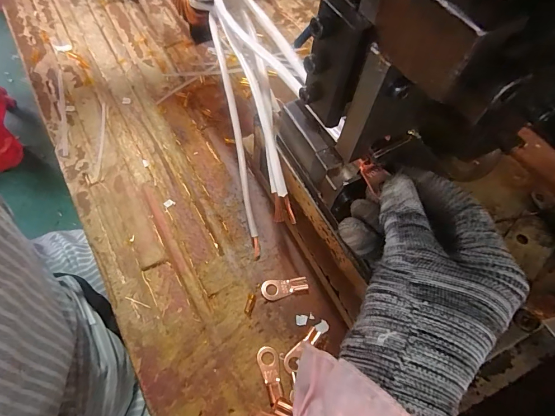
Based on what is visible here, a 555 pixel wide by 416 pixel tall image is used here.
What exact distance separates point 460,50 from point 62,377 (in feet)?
1.11

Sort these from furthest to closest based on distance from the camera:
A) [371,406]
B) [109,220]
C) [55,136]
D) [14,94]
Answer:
[14,94], [55,136], [109,220], [371,406]

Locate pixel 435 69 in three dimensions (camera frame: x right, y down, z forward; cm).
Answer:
(5.4, -4.8, 12.3)

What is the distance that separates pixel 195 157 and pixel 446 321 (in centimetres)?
29.4

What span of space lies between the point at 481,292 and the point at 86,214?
1.079 feet

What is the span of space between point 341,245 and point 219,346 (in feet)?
0.44

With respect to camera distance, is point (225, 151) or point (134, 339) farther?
point (225, 151)

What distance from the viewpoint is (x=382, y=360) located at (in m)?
0.15

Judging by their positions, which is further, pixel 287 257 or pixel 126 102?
pixel 126 102

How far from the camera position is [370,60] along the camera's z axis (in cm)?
15.0

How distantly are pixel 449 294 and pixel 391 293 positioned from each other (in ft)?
0.07

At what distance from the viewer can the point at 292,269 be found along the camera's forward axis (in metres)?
0.32

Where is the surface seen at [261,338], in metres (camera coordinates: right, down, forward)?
(-0.015, 0.112, 0.288)

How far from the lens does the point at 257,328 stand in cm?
29.1

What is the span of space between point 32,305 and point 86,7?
457mm

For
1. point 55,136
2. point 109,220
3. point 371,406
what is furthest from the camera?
point 55,136

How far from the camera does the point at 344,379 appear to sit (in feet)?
0.48

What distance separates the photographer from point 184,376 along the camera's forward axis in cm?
26.8

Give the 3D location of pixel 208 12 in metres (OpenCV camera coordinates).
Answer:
(-0.063, -0.177, 0.301)

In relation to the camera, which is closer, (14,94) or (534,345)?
(534,345)

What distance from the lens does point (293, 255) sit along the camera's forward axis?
325 millimetres

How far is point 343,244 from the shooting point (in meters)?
0.24

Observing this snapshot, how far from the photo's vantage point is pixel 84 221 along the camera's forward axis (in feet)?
1.05
